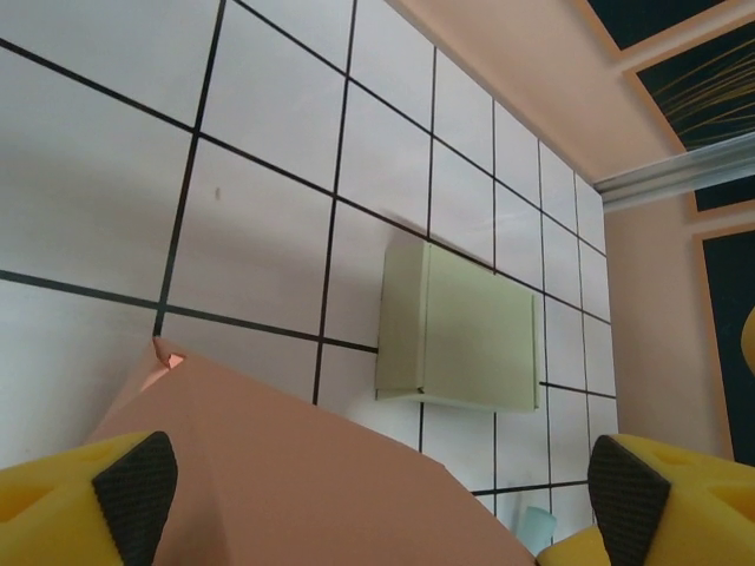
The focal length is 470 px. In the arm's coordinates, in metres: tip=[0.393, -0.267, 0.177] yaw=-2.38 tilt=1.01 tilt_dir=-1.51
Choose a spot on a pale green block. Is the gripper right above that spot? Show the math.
Pale green block: at (457, 344)
Spot straight below the gripper: (113, 425)
Gap right in the picture ≈ 0.200 m
Gap up in the picture ≈ 0.050 m
Picture right, in the arm's axes = (cos(yaw), sin(yaw)) = (cos(-2.38), sin(-2.38)) = (-0.724, -0.690)
Picture up, in the arm's axes = (-sin(yaw), cos(yaw)) = (0.690, -0.724)
Move = gap right × picture right + gap up × picture up = 0.200 × (-0.724, -0.690) + 0.050 × (0.690, -0.724) = (-0.110, -0.174) m
Goal = tip + move = (0.393, -0.267) + (-0.110, -0.174) = (0.283, -0.441) m
Length of the move = √((-0.110)² + (-0.174)²) = 0.206 m
Lined up (within 0.02 m)? 0.206 ≥ 0.02, so no
